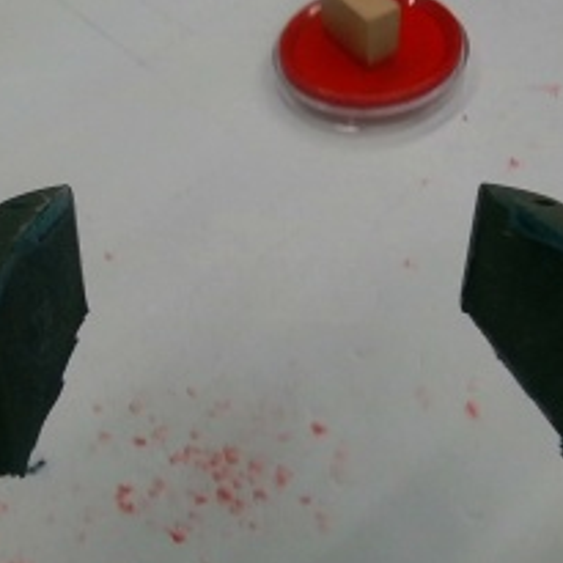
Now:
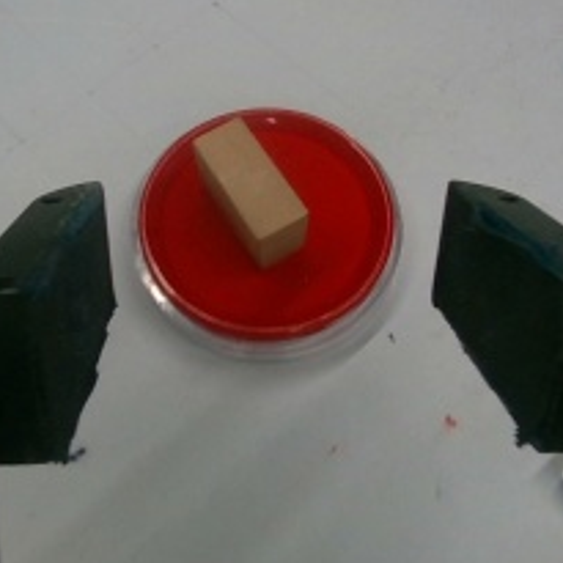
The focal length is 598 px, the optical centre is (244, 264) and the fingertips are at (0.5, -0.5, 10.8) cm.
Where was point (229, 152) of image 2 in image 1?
out of view
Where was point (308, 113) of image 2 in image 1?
out of view
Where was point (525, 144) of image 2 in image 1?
out of view
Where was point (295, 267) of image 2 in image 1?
[390, 67]
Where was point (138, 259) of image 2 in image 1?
[275, 72]
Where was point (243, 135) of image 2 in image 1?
out of view
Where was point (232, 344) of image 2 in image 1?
[344, 112]
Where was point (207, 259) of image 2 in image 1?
[325, 66]
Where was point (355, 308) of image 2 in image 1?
[436, 86]
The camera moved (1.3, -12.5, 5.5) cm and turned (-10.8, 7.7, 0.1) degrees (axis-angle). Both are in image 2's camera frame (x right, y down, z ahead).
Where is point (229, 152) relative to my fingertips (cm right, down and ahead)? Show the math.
Match in image 1: out of view, so can't triangulate
Estimated depth ≈ 15.8 cm
Right of the camera = (x - centre x) * depth / focal length = (229 - 244) * 15.8 / 598 = -0.4 cm
Down from the camera = (y - centre y) * depth / focal length = (152 - 264) * 15.8 / 598 = -3.0 cm
From the fingertips = (right, down, depth) - fingertips = (-0.4, -3.0, 15.8) - (0.5, -0.5, 10.8) = (-0.9, -2.5, 5.0) cm
Is that point where the fingertips would close? no
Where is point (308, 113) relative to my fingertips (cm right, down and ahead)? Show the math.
Match in image 1: out of view, so can't triangulate
Estimated depth ≈ 18.8 cm
Right of the camera = (x - centre x) * depth / focal length = (308 - 244) * 18.8 / 598 = 2.0 cm
Down from the camera = (y - centre y) * depth / focal length = (113 - 264) * 18.8 / 598 = -4.7 cm
From the fingertips = (right, down, depth) - fingertips = (2.0, -4.7, 18.8) - (0.5, -0.5, 10.8) = (1.5, -4.2, 8.0) cm
Is that point where the fingertips would close? no
